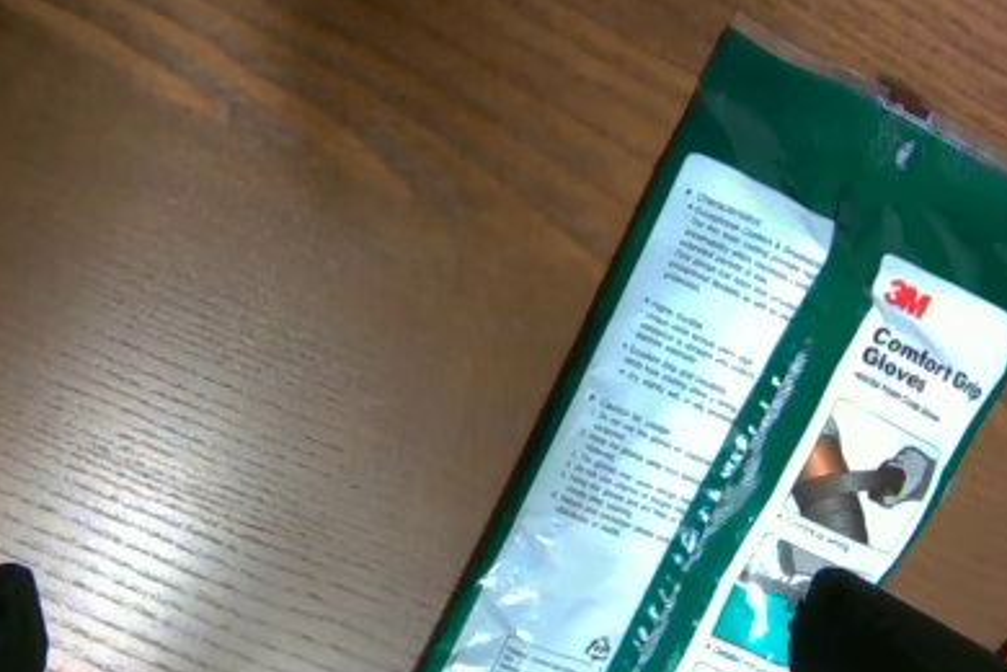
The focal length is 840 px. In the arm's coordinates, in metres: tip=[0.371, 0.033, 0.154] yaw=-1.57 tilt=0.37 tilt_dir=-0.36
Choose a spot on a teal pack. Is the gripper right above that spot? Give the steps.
Teal pack: pixel (837, 275)
Spot straight below the gripper: (335, 370)
Offset right in the image ≈ 0.152 m
Offset up in the image ≈ 0.030 m
Image right, in the arm's axes = (cos(yaw), sin(yaw)) = (cos(-1.57), sin(-1.57)) = (0.001, -1.000)
Image up, in the arm's axes = (-sin(yaw), cos(yaw)) = (1.000, 0.001)
Move = offset right * image right + offset up * image up = 0.152 * (0.001, -1.000) + 0.030 * (1.000, 0.001) = (0.030, -0.152) m
Target = tip + move = (0.371, 0.033) + (0.030, -0.152) = (0.401, -0.119) m
Length of the move = sqrt(0.030^2 + (-0.152)^2) = 0.155 m
Lined up (within 0.02 m)? 0.155 >= 0.02, so no
